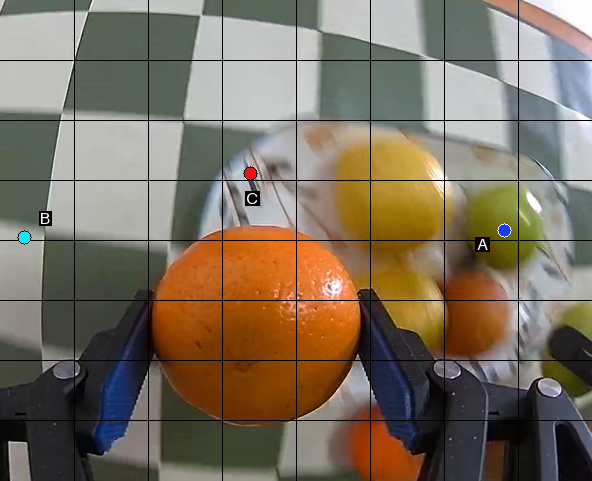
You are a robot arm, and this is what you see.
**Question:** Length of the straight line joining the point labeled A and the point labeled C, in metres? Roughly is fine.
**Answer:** 0.15

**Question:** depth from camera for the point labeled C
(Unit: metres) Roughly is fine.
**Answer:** 0.19

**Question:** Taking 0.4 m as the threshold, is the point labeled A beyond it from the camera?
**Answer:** No.

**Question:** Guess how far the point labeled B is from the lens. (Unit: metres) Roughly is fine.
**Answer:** 0.18

